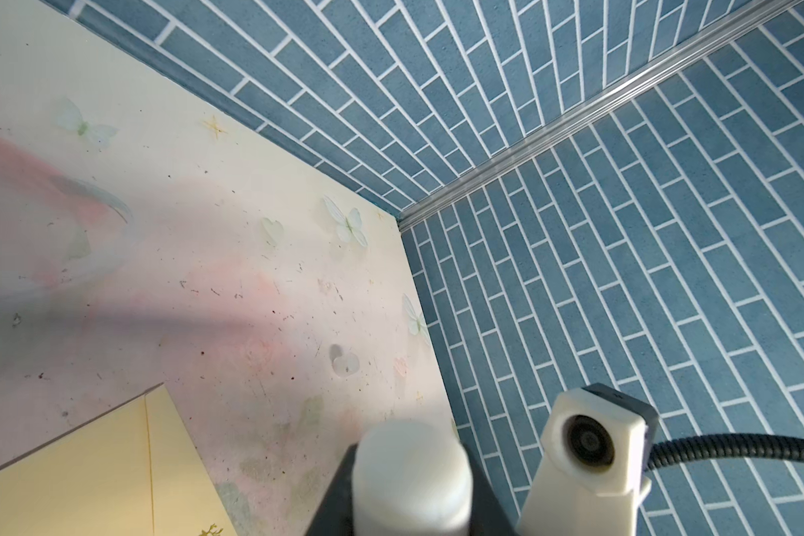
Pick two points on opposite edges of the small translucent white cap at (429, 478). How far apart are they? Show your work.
True size ~ 2.4 cm
Edges: (352, 478), (472, 478)
Size in pixels = 472 - 352 = 120 px
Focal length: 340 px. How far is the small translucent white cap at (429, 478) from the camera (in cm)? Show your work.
Distance from the camera = focal length * true size / size in pixels = 340 * 2.4 / 120 = 6.8 cm
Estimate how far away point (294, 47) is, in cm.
43.0
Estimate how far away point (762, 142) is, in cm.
56.2
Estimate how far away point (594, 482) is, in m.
0.143
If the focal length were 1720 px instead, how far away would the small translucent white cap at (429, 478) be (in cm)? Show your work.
Distance from the camera = focal length * true size / size in pixels = 1720 * 2.4 / 120 = 34.4 cm
